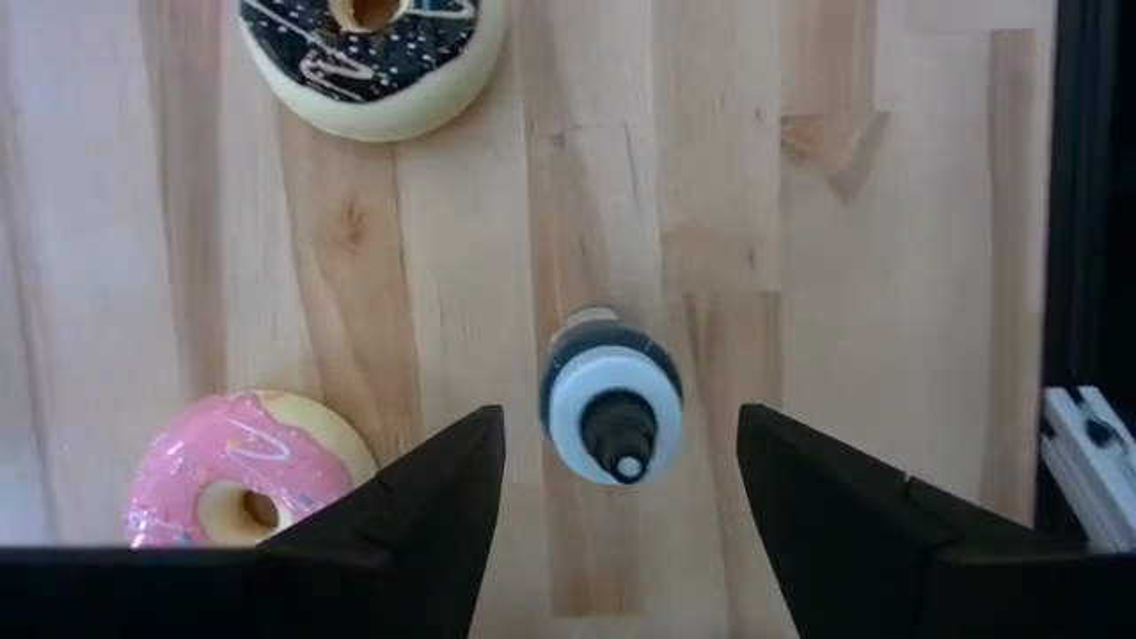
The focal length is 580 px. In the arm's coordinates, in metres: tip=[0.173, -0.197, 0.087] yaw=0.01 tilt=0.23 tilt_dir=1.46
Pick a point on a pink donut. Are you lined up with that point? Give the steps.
Pink donut: pixel (258, 446)
Going straight down, the gripper lands at: (625, 424)
Gap right in the picture: about -0.110 m
Gap up in the picture: about -0.028 m
Picture right, in the arm's axes = (cos(yaw), sin(yaw)) = (cos(0.01), sin(0.01)) = (1.000, 0.010)
Picture up, in the arm's axes = (-sin(yaw), cos(yaw)) = (-0.010, 1.000)
Move = gap right * picture right + gap up * picture up = -0.110 * (1.000, 0.010) + (-0.028) * (-0.010, 1.000) = (-0.110, -0.029) m
Goal = tip + move = (0.173, -0.197) + (-0.110, -0.029) = (0.063, -0.226) m
Length of the move = sqrt((-0.110)^2 + (-0.029)^2) = 0.114 m
Lined up (within 0.02 m)? 0.114 >= 0.02, so no
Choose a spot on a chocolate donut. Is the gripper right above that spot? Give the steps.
Chocolate donut: pixel (377, 82)
Going straight down, the gripper lands at: (625, 424)
Gap right in the picture: about -0.065 m
Gap up in the picture: about 0.084 m
Picture right, in the arm's axes = (cos(yaw), sin(yaw)) = (cos(0.01), sin(0.01)) = (1.000, 0.010)
Picture up, in the arm's axes = (-sin(yaw), cos(yaw)) = (-0.010, 1.000)
Move = gap right * picture right + gap up * picture up = -0.065 * (1.000, 0.010) + 0.084 * (-0.010, 1.000) = (-0.066, 0.083) m
Goal = tip + move = (0.173, -0.197) + (-0.066, 0.083) = (0.107, -0.114) m
Length of the move = sqrt((-0.066)^2 + 0.083^2) = 0.106 m
Lined up (within 0.02 m)? 0.106 >= 0.02, so no
